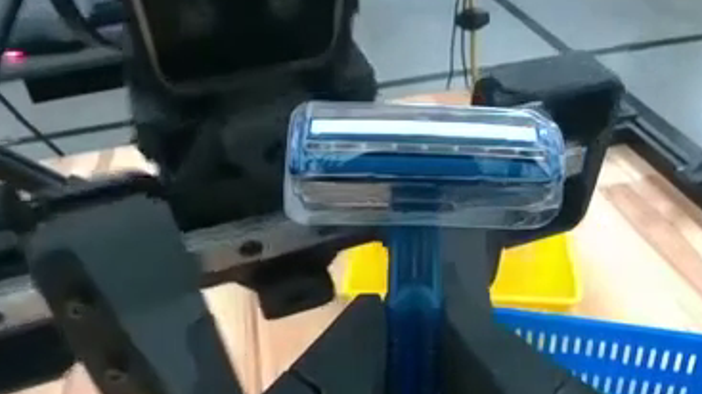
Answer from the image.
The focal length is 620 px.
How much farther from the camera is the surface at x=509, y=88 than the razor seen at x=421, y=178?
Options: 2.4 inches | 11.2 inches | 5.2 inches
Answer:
2.4 inches
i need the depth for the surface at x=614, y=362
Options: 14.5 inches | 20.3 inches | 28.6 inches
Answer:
14.5 inches
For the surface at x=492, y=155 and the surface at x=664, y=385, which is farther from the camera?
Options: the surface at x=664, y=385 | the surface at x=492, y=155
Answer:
the surface at x=664, y=385
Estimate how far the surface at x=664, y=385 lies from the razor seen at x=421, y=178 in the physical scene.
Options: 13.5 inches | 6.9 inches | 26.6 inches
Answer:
13.5 inches
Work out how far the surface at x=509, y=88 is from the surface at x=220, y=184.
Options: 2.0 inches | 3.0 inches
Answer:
3.0 inches
